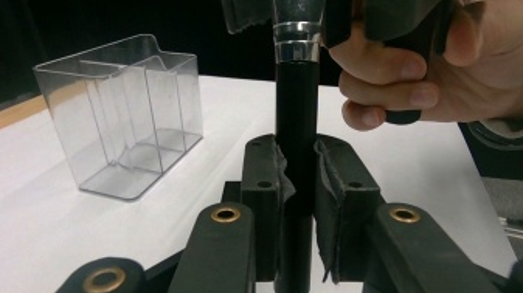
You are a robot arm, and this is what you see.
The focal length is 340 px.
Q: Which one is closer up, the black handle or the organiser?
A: The closer one is the black handle.
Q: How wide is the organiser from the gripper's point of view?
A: 12.9 centimeters
